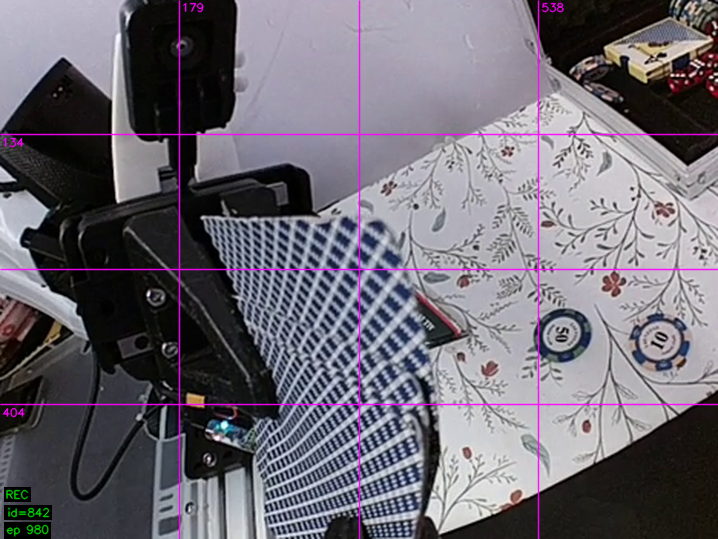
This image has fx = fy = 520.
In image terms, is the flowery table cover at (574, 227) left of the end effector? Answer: no
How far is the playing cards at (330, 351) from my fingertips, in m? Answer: 0.040 metres in a straight line.
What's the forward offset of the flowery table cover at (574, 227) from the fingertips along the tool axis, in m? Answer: It's 0.295 metres.
